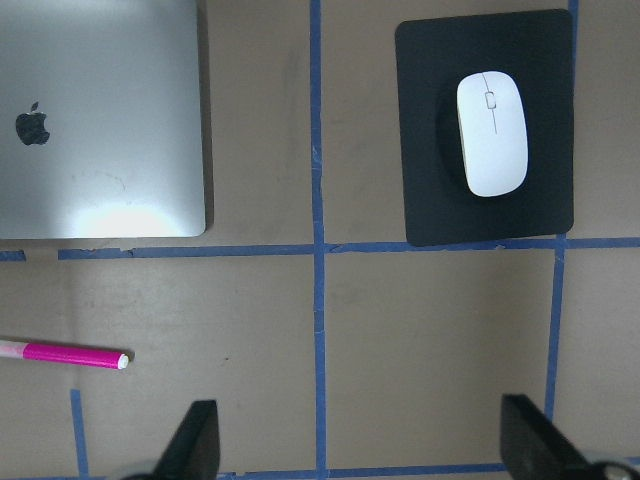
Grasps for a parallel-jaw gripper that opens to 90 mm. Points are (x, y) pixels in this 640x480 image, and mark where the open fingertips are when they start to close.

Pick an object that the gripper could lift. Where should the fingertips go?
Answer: [[444, 141], [528, 128]]

